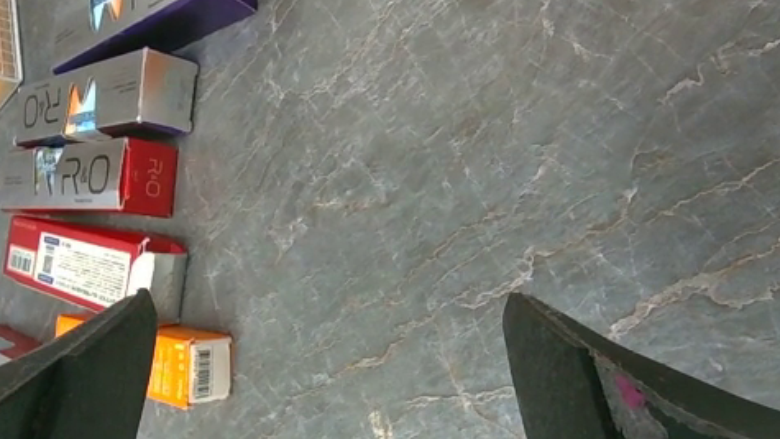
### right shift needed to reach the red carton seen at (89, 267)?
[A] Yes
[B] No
B

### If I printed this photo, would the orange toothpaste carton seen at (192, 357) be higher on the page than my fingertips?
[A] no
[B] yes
A

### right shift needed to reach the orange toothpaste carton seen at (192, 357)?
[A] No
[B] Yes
A

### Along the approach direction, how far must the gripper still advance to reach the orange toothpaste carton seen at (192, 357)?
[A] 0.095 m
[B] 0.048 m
A

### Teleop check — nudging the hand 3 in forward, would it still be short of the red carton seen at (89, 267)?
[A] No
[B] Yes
B

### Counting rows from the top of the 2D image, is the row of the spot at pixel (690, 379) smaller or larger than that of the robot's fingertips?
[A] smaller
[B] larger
B

